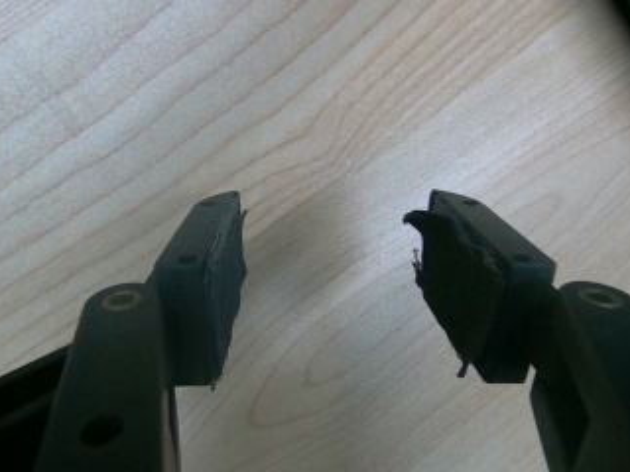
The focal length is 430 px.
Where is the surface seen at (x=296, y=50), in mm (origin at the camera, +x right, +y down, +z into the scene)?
(-6, -56, 129)

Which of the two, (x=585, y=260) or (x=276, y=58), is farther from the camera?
(x=585, y=260)

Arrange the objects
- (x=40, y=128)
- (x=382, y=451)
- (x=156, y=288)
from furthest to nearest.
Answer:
(x=382, y=451), (x=40, y=128), (x=156, y=288)

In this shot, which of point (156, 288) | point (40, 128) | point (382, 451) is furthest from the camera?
point (382, 451)

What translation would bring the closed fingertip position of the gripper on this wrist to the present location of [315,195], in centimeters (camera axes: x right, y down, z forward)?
(-0.2, -0.8, 2.5)

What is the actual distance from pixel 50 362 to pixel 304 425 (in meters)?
0.089

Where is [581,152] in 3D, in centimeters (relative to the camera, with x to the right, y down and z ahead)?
(9.1, -2.9, 14.7)

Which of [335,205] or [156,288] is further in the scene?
[335,205]

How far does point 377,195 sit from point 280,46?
54 mm

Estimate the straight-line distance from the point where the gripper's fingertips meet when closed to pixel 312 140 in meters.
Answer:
0.034

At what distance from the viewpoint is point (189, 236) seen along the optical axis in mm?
85

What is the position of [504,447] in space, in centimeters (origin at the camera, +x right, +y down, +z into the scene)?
(6.6, 7.4, 14.9)

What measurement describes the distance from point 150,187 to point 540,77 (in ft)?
0.427

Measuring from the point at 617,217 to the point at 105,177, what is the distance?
169 millimetres

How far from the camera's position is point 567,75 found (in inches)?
5.68

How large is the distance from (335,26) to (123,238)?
9.0 centimetres

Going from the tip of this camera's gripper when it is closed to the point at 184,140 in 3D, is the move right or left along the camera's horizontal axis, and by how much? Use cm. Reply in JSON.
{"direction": "left", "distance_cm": 4.1}

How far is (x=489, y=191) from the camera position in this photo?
14.2 cm

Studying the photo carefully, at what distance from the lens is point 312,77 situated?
5.12 inches

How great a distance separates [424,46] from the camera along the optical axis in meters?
0.135

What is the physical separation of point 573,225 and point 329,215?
0.282ft

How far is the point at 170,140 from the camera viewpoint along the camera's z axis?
124 mm

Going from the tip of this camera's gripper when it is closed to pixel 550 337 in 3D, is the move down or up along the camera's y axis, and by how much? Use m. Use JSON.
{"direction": "down", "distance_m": 0.022}

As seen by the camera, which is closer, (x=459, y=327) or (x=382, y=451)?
(x=459, y=327)

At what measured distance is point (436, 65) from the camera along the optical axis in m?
0.136

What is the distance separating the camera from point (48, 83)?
0.118 meters

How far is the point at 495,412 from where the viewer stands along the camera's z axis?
0.148 metres
